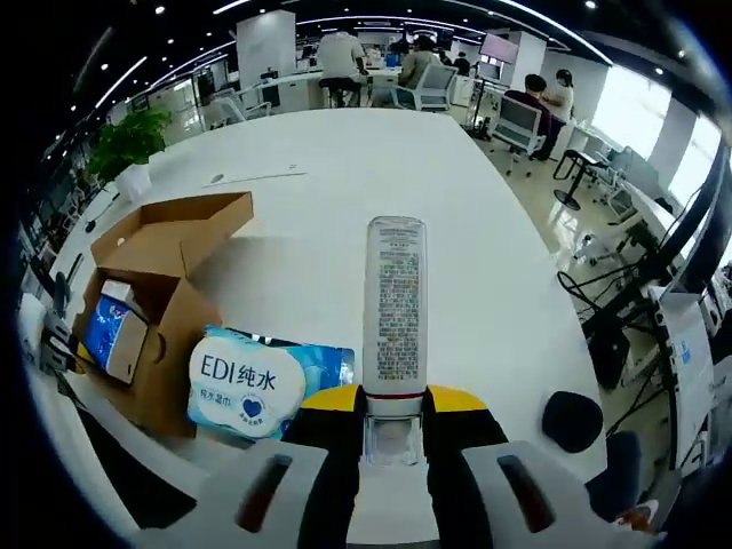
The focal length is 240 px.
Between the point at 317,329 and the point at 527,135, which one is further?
the point at 527,135

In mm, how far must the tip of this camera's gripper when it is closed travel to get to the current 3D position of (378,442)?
43

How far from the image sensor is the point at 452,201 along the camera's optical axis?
41.1cm

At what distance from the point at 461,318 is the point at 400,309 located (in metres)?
0.194

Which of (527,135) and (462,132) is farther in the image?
(527,135)

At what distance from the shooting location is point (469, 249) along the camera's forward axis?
33.9 centimetres

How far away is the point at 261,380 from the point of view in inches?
5.97

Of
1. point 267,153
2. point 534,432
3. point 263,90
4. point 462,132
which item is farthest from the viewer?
point 263,90

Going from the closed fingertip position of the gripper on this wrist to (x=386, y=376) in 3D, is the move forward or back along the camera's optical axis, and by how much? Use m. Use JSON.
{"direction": "back", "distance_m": 0.033}

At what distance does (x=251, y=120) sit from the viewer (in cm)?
78.3

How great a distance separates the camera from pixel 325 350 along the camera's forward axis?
184mm

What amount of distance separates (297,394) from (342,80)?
2755 millimetres

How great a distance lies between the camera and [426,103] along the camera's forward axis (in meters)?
1.966

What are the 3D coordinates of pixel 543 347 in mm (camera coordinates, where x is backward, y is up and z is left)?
(-250, -85, -201)

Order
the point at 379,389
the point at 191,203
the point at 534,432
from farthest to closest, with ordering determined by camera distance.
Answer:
the point at 191,203
the point at 534,432
the point at 379,389

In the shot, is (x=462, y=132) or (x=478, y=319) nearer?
(x=478, y=319)

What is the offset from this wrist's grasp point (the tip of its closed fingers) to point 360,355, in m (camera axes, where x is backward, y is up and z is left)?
(-0.114, -0.023, 0.037)

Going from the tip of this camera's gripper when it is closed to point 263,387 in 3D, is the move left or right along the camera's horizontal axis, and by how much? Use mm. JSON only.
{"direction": "left", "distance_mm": 101}

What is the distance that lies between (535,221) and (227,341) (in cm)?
224.3

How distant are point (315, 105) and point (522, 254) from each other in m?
3.298

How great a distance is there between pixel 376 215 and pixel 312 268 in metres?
0.137

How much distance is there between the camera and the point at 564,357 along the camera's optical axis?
240mm

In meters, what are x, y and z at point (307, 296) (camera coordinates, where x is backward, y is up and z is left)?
(-0.278, -0.020, 0.094)

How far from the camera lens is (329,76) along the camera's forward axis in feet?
5.765

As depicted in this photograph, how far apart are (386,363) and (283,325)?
19.7 cm

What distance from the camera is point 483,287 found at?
30.0 cm

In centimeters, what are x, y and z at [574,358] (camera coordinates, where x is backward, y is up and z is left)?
(-23.8, -10.6, -25.5)
